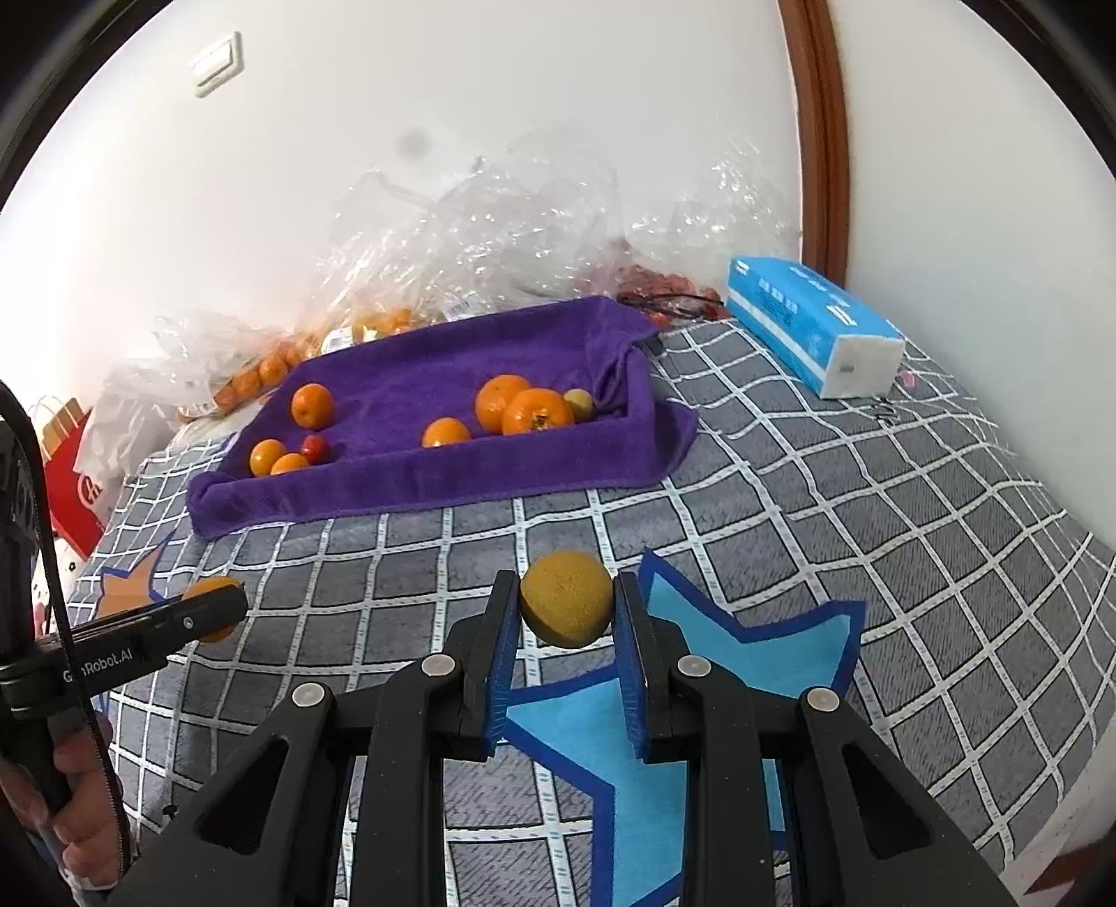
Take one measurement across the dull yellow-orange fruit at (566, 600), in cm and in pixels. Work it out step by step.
Physical span ≈ 2.7 cm
Edge pixels: (566, 549), (566, 648)
Span in the image = 648 − 549 = 99 px
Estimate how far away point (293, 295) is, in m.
0.48
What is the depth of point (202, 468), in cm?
33.5
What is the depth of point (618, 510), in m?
0.23
